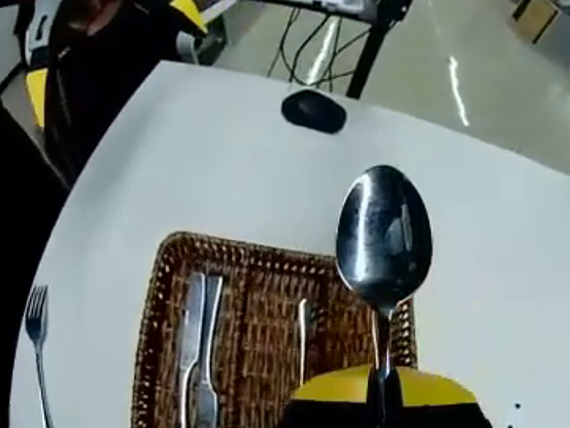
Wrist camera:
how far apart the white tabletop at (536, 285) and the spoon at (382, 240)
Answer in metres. 0.419
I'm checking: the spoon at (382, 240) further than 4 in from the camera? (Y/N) Y.
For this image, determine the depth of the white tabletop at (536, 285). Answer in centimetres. 38.4
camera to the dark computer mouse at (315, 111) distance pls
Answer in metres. 0.485
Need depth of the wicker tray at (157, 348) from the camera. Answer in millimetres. 298
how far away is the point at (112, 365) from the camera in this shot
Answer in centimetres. 28.6
